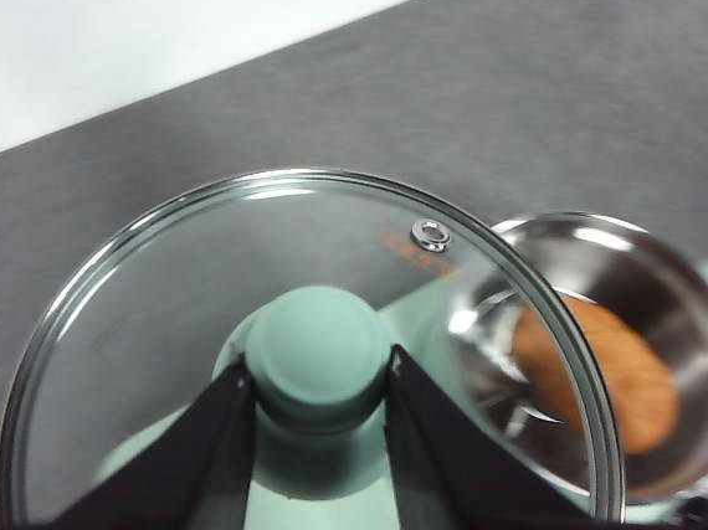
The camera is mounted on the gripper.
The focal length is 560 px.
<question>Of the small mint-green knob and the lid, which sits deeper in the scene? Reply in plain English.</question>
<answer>For the small mint-green knob versus the lid, the deeper object is the lid.</answer>
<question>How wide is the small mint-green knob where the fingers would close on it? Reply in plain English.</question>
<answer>The real-world width of the small mint-green knob is close to 1.1 inches.</answer>
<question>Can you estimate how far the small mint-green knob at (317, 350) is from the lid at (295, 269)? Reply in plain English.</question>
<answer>The Euclidean distance from the lid at (295, 269) to the small mint-green knob at (317, 350) measures 2.9 inches.</answer>
